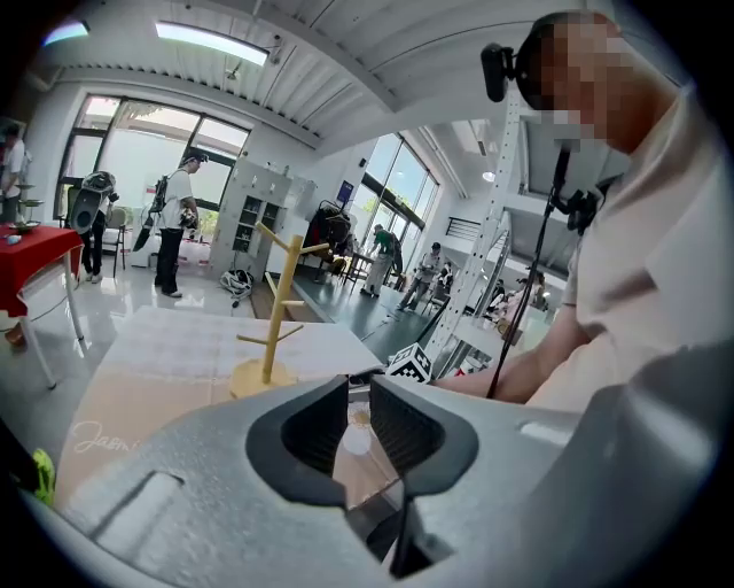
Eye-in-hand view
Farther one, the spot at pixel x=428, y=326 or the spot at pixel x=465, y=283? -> the spot at pixel x=428, y=326
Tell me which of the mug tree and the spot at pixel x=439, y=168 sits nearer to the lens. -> the mug tree
